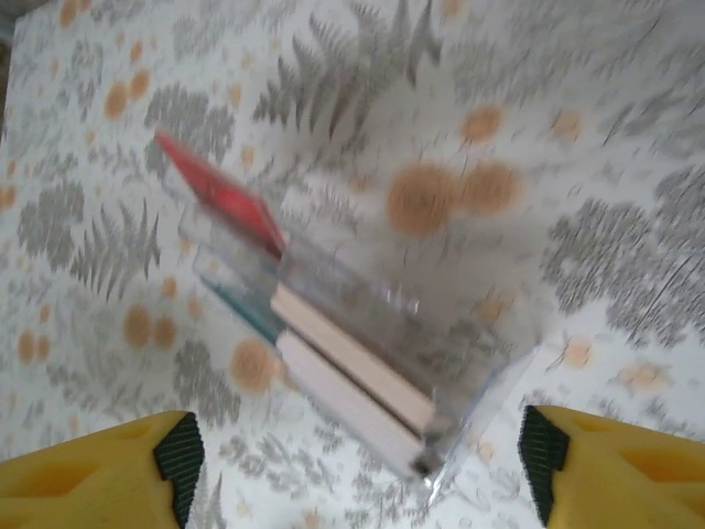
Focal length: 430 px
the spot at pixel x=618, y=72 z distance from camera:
21.4 centimetres
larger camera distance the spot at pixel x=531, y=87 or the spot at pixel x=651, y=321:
the spot at pixel x=531, y=87
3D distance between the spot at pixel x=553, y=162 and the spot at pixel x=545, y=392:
12.0 centimetres
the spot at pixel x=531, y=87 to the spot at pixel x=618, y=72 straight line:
4.1 centimetres
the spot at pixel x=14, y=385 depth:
50.7 centimetres
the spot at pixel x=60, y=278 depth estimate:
47.5 centimetres
